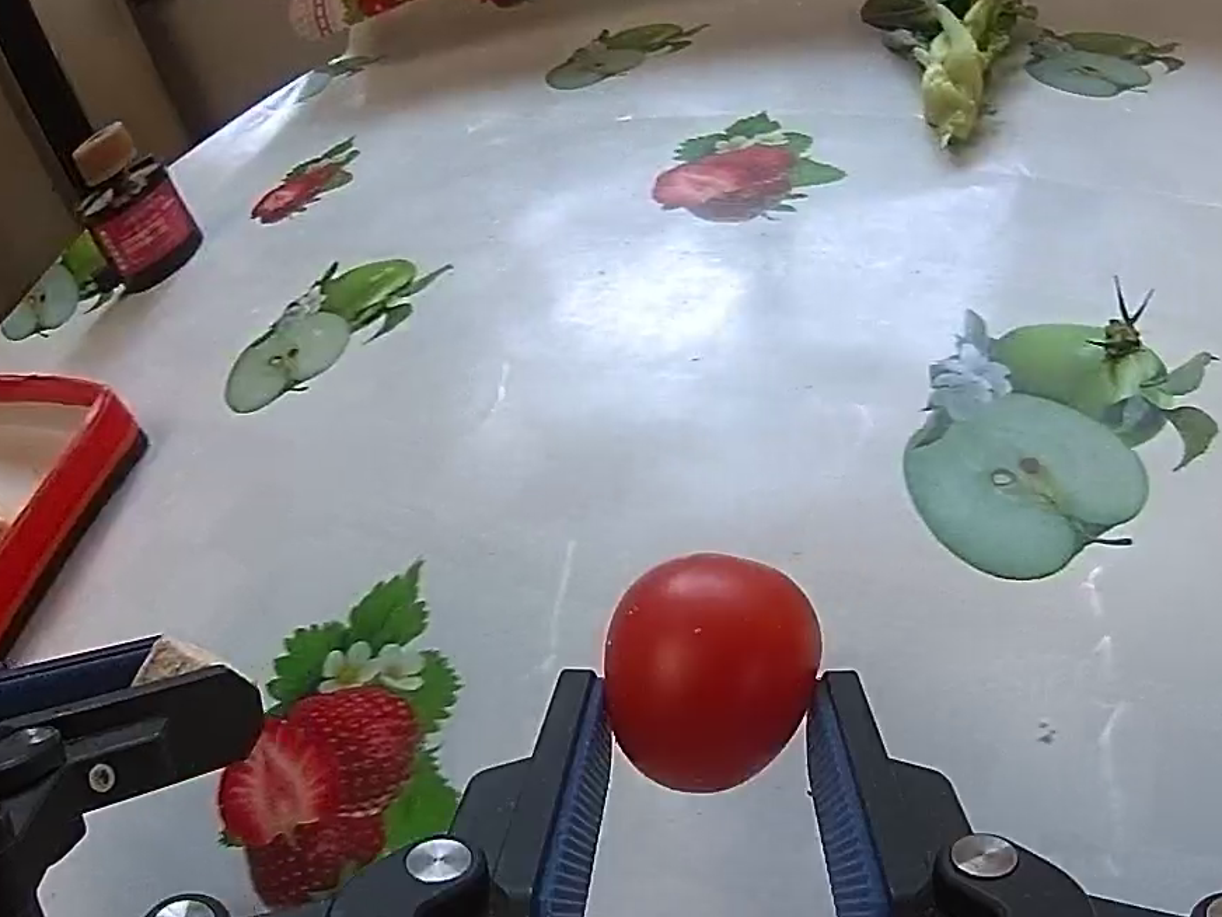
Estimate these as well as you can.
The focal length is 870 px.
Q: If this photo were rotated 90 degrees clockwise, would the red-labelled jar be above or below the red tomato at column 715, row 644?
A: above
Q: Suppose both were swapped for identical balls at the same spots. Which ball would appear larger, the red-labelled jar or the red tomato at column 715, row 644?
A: the red tomato
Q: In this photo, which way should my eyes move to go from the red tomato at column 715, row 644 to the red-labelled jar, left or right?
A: left
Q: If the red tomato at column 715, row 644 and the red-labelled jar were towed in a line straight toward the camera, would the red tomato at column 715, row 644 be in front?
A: yes
